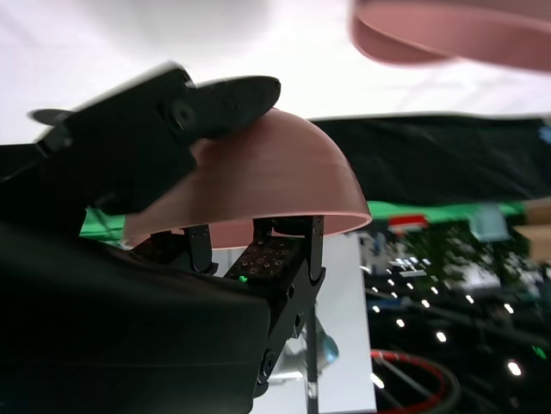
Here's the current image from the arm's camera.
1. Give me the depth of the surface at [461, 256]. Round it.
324 centimeters.
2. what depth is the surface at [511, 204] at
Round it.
91 centimeters.
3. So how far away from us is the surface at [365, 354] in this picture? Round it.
246 centimeters.
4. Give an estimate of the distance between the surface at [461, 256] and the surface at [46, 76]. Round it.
359 centimeters.
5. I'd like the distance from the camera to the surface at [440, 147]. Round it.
83 centimeters.
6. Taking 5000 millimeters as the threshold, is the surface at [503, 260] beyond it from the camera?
No.
